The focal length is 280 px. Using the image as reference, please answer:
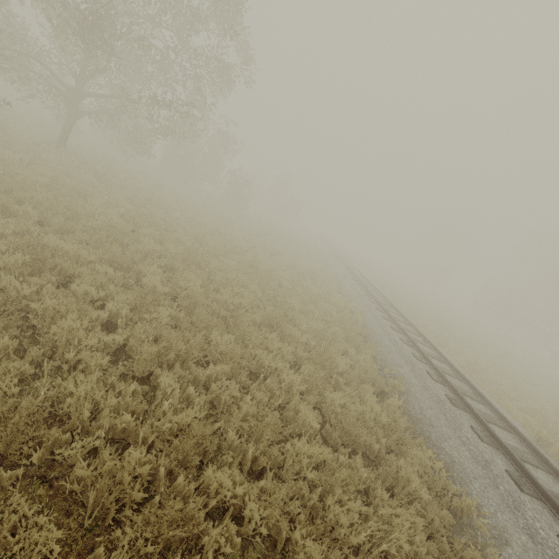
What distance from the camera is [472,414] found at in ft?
25.5

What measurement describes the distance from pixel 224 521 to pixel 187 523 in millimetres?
440

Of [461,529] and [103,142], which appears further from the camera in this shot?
[103,142]

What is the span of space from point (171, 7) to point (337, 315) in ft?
47.9

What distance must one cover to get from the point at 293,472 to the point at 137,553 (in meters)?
2.12

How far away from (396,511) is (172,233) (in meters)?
10.5

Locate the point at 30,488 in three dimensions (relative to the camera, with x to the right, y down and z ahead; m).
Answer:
(-2.45, 2.06, 2.75)

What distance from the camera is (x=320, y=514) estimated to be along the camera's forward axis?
11.3ft

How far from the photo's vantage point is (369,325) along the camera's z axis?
1209 centimetres

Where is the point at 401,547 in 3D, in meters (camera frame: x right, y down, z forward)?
(1.68, 3.69, 3.85)

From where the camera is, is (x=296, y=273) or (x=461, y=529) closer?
(x=461, y=529)

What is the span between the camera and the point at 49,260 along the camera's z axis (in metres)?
5.46

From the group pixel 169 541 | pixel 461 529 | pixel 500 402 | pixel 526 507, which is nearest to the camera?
pixel 169 541

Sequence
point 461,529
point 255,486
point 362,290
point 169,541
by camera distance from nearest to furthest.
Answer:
point 169,541
point 255,486
point 461,529
point 362,290

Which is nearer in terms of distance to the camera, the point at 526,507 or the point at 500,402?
the point at 526,507

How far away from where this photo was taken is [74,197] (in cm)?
944

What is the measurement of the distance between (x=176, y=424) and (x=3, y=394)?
6.33ft

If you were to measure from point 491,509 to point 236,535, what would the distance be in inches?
183

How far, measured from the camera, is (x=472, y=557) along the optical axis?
4078 millimetres

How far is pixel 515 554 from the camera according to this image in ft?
13.9

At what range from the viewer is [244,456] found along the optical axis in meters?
4.05

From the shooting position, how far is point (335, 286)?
15.3 m
